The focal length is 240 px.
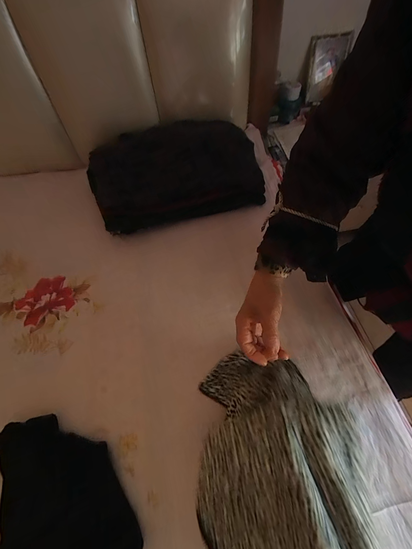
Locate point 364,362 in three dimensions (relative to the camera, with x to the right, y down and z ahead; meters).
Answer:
(0.331, 0.183, 0.491)

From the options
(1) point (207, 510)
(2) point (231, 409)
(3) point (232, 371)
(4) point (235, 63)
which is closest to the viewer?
(1) point (207, 510)

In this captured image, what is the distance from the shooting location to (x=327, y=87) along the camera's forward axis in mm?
904

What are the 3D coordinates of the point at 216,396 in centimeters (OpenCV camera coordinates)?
(2.0, 23.2, 44.9)

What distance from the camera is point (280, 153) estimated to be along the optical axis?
2.901 ft

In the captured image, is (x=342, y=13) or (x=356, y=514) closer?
(x=356, y=514)

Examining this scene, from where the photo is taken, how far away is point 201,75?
3.267ft

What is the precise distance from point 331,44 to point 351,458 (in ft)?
3.954

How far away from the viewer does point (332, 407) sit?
0.948 ft

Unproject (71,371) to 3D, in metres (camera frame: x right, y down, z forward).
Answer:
(-0.280, 0.203, 0.492)

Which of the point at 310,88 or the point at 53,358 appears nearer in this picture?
the point at 53,358

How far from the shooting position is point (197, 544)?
353mm

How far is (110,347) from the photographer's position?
50.4 centimetres

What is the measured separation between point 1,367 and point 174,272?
42.7 cm

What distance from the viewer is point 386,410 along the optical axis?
448 mm

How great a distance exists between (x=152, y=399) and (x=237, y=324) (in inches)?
10.69

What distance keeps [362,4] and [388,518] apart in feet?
4.487

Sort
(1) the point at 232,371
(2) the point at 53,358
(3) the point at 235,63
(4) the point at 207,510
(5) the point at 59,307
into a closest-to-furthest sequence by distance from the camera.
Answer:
(4) the point at 207,510
(1) the point at 232,371
(2) the point at 53,358
(5) the point at 59,307
(3) the point at 235,63

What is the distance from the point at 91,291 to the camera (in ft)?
1.931

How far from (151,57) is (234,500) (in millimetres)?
1112

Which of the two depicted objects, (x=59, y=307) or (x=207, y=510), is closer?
(x=207, y=510)

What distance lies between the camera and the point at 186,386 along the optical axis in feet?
1.550

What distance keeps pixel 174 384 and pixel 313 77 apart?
1.138 m
